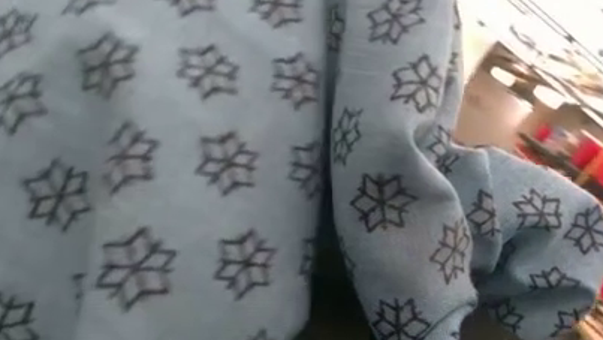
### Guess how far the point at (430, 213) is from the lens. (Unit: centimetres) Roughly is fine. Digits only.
7

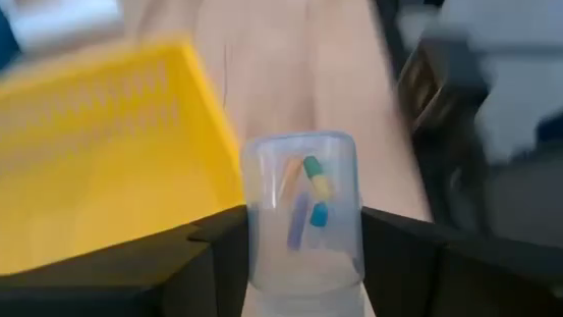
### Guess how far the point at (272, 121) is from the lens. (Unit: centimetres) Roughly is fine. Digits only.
23

